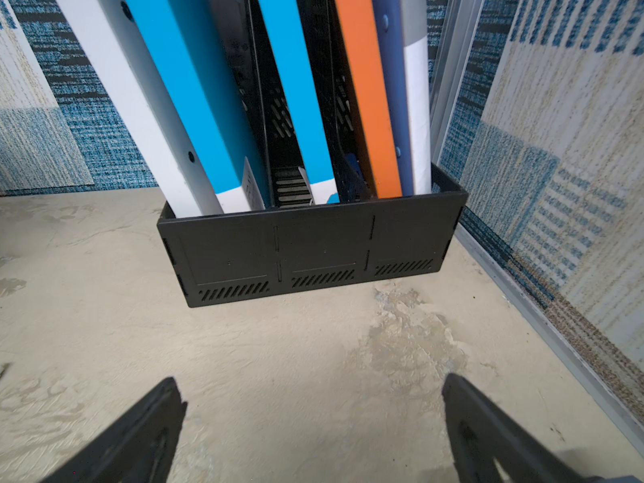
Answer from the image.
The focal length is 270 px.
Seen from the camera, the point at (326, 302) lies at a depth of 262 millimetres.
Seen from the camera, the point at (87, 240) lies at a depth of 317 millimetres.
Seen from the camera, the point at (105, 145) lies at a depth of 414 millimetres.
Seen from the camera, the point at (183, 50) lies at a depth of 174 millimetres.
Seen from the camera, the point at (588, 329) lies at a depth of 250 millimetres.
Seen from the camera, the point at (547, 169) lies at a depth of 274 millimetres.
